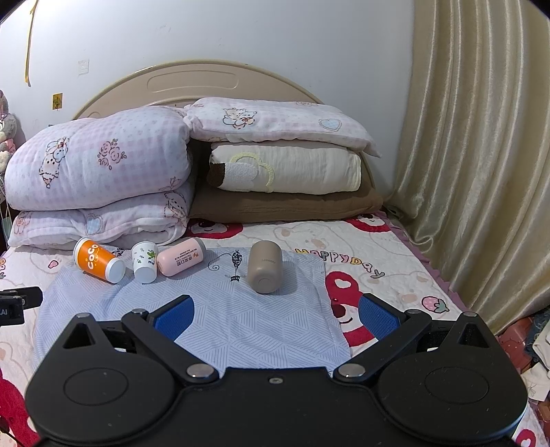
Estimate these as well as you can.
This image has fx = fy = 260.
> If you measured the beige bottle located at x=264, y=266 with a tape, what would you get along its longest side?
123 millimeters, roughly.
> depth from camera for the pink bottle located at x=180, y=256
Roughly 548 millimeters.
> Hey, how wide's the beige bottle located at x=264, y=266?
Somewhere near 75 millimeters.
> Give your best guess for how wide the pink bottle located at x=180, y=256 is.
About 62 millimeters across.
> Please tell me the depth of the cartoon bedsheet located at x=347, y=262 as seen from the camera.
Roughly 697 millimeters from the viewpoint.
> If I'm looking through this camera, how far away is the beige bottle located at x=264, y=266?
I'd estimate 515 millimeters.
